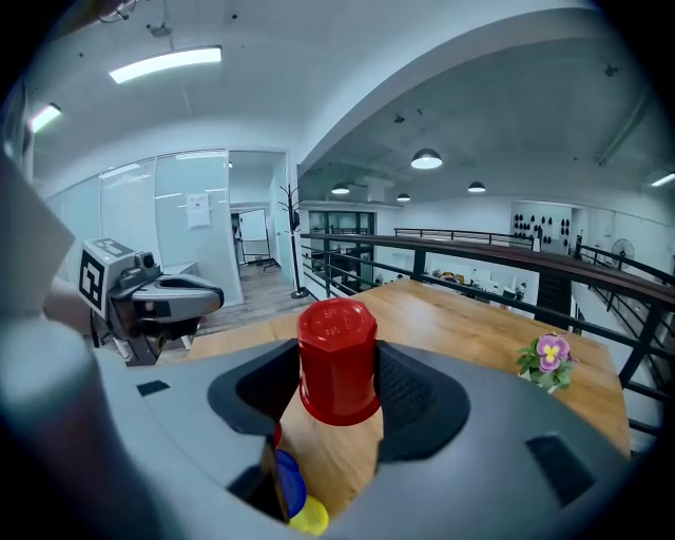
**Question:** Which one is more distant from the lens: the spot at pixel (250,307) or the upside-down red cup at (339,359)?
**Answer:** Farther: the spot at pixel (250,307)

**Question:** Depth of the spot at pixel (368,269) minus depth of the spot at pixel (220,248)?
**Answer:** Around 4.35 metres deeper.

**Question:** Looking at this photo, what's the depth of the spot at pixel (287,297)?
**Answer:** The depth is 2.50 metres.

**Question:** What's farther from the viewpoint: the spot at pixel (408,155) or the spot at pixel (258,138)?
**Answer:** The spot at pixel (408,155) is further.

**Question:** Tell me how far it is between the spot at pixel (250,307) and the upside-down red cup at (339,359).
**Answer:** Roughly 2.55 metres in a straight line.

**Question:** How far is the spot at pixel (339,121) from me, looking through this camera?
**Answer:** 1.24 metres or so.

**Question:** How far do you reckon the spot at pixel (220,248) is from the spot at pixel (368,269)?
**Answer:** About 5.23 metres.

**Question:** What is the true 3D distance from the spot at pixel (408,155) to the spot at pixel (258,138)?
**Answer:** Straight line: 4.05 metres.

